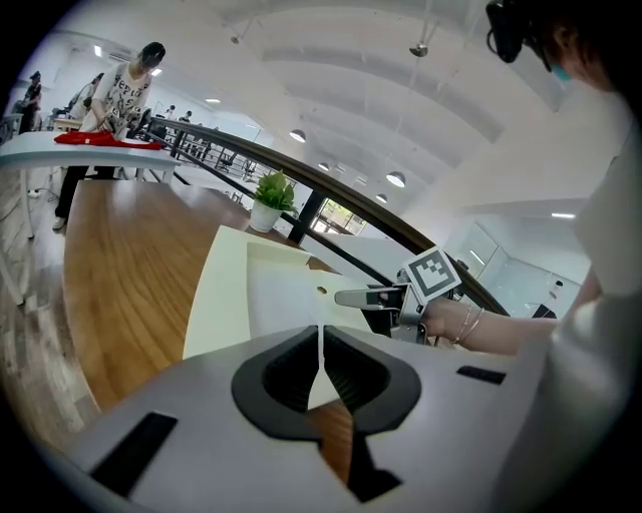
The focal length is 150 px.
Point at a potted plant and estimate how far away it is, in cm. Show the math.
Position in the image: (275, 194)
Edges: (254, 198), (292, 206)
Size in the image = √((292 − 254)² + (206 − 198)²) = 39 px
Actual size ≈ 12.6 cm
Distance from the camera = focal length × actual size / size in the image = 150 × 12.6 / 39 = 48.5 cm
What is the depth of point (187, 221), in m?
0.313
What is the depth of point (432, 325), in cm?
20.0
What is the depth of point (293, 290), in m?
0.328
